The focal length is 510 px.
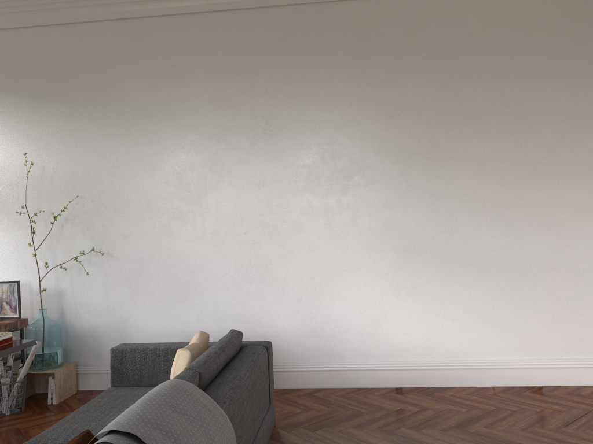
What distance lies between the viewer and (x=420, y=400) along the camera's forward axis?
4.39 meters

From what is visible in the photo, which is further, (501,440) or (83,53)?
(83,53)

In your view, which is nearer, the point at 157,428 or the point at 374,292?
the point at 157,428

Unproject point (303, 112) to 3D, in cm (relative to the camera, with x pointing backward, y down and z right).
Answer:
(-489, -115, 7)

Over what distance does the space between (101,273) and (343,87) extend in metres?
2.98

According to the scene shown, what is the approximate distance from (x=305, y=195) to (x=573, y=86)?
262 centimetres

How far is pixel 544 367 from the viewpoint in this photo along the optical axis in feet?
15.3

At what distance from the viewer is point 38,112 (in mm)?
5157

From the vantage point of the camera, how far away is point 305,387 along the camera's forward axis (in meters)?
4.88

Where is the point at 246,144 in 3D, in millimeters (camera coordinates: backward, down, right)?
(-4946, -858, -477)

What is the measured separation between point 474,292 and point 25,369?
13.4ft

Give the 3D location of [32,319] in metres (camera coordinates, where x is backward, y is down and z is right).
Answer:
(-5.17, 0.88, -2.66)

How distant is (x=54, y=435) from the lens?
2.92m

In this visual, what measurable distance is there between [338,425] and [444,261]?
1.82 m

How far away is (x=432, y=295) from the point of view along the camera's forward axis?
15.7 ft

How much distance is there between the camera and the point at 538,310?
468 cm

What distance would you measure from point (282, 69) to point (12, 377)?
12.5ft

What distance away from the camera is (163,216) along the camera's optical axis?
503 cm

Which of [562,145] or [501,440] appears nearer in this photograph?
[501,440]

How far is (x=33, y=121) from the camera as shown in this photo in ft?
16.9

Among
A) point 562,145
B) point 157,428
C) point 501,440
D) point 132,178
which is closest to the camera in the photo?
point 157,428

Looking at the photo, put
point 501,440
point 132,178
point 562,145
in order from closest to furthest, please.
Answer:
point 501,440, point 562,145, point 132,178

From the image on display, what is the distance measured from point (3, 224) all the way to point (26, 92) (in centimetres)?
136
